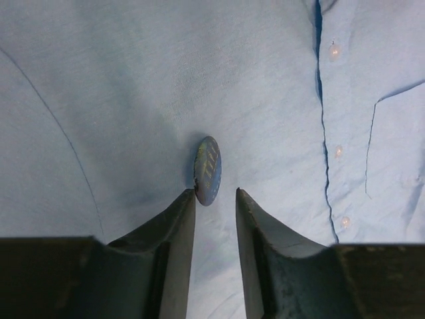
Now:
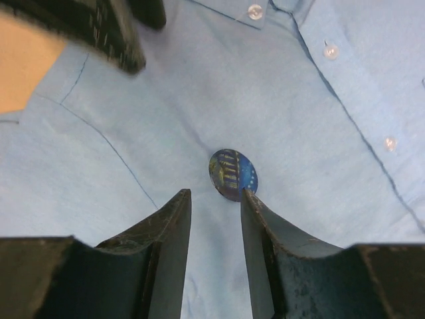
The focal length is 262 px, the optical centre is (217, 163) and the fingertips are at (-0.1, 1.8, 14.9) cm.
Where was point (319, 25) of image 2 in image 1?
[338, 19]
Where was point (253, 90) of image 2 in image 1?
[259, 69]
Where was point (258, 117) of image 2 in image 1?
[253, 102]
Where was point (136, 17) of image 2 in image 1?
out of view
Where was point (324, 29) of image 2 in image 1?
[339, 25]
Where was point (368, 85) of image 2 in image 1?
[346, 96]
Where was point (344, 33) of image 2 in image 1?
[350, 38]
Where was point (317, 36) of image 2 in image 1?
[331, 31]
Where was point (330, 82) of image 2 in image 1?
[322, 84]
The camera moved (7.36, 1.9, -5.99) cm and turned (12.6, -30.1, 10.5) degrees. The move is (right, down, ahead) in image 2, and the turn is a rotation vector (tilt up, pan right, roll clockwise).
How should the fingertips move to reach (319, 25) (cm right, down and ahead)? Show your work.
In image 1: (338, 19)
Lens distortion: small
Without the rotation = (338, 19) rotated by (-12.6, 30.1, -10.5) degrees = (506, 1)
Parallax in x = 506 - 319 = 187 px
Pixels from centre = 506 - 217 = 289 px
Depth = (focal length * move right - pixels from centre * move ahead) / parallax = (262 * 7.36 - 289 * (-5.99)) / 187 = (1928.32 - (-1731.11)) / 187 = 3659.43 / 187 = 19.6 cm
Right of the camera: about 7.7 cm
Down from the camera: about -10.5 cm
Offset = (right, down, depth) - fingertips = (7.7, -10.5, 19.6) - (-0.1, 1.8, 14.9) = (7.8, -12.3, 4.7) cm
Between the fingers? no
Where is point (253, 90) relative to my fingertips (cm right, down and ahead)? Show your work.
In image 1: (259, 69)
Lens distortion: small
Without the rotation = (259, 69) rotated by (-12.6, 30.1, -10.5) degrees = (403, 96)
Parallax in x = 403 - 253 = 150 px
Pixels from centre = 403 - 217 = 186 px
Depth = (focal length * move right - pixels from centre * move ahead) / parallax = (262 * 7.36 - 186 * (-5.99)) / 150 = (1928.32 - (-1114.14)) / 150 = 3042.46 / 150 = 20.3 cm
Right of the camera = (x - centre x) * depth / focal length = (253 - 217) * 20.3 / 262 = 2.8 cm
Down from the camera = (y - centre y) * depth / focal length = (90 - 163) * 20.3 / 262 = -5.7 cm
Offset = (right, down, depth) - fingertips = (2.8, -5.7, 20.3) - (-0.1, 1.8, 14.9) = (2.9, -7.5, 5.4) cm
Between the fingers? no
